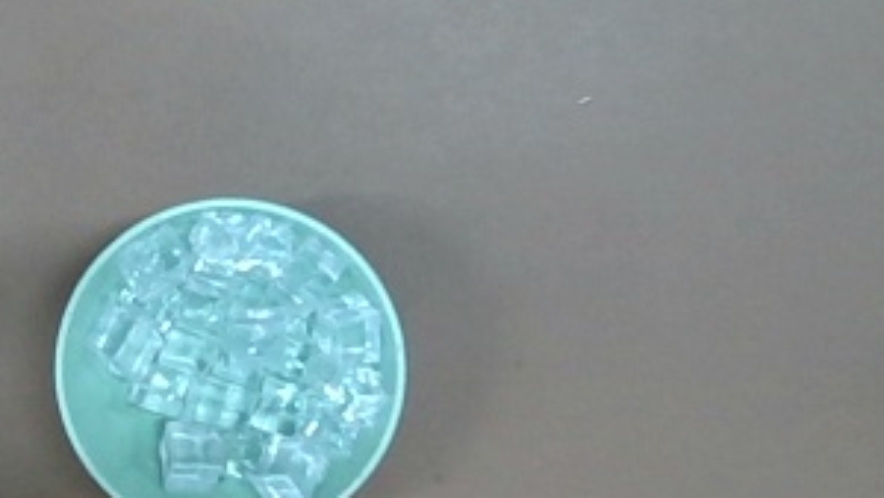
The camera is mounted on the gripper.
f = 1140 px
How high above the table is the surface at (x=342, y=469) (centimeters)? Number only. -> 4.2
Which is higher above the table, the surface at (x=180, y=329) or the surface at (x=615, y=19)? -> surface at (x=180, y=329)
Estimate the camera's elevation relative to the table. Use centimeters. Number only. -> 48.3
